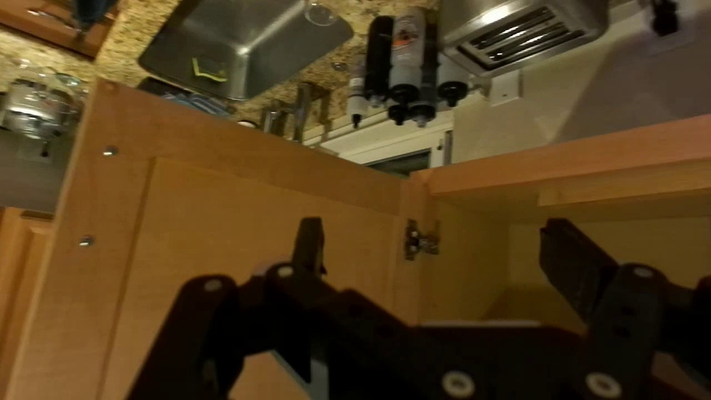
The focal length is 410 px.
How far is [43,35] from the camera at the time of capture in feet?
4.745

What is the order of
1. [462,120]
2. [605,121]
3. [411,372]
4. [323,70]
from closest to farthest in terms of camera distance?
[411,372], [605,121], [462,120], [323,70]

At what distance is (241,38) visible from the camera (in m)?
1.607

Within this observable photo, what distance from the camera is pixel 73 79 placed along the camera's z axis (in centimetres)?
157.4

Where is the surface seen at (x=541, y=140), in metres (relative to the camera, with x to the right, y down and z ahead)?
(0.372, -0.122, 0.828)

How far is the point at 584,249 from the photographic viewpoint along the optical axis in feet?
0.429

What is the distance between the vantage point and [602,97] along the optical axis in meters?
0.755

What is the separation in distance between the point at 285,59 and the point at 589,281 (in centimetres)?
142.8

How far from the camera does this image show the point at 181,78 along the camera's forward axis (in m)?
1.529

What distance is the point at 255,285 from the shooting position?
0.117 meters

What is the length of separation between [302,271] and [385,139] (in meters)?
1.149

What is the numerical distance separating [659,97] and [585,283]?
2.399 feet

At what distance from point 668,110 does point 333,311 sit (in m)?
0.795

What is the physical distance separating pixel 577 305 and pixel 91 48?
5.923 feet

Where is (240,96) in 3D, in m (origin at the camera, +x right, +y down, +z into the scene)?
(-0.467, -0.412, 1.612)

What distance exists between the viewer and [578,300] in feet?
0.440

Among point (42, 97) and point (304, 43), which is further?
point (42, 97)

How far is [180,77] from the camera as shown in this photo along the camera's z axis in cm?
152.7

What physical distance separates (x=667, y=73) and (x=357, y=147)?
847mm

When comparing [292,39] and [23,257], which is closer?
[292,39]

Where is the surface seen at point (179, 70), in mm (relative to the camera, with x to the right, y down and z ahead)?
(-668, -489, 1526)

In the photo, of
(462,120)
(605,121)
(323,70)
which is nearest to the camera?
(605,121)

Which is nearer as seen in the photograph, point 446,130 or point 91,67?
point 446,130
